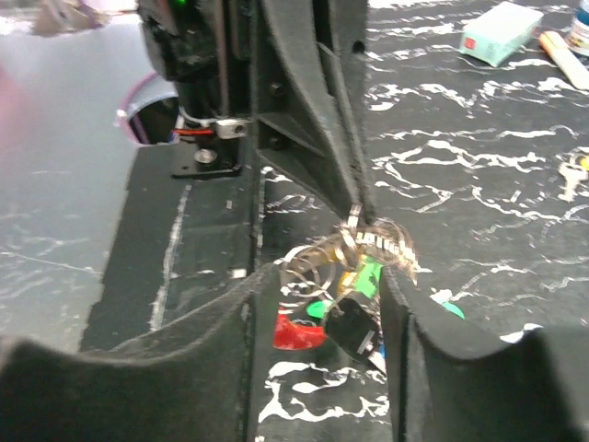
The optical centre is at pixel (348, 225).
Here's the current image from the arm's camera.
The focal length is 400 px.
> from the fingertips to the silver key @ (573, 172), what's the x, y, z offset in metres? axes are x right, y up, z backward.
0.230, 0.069, -0.241
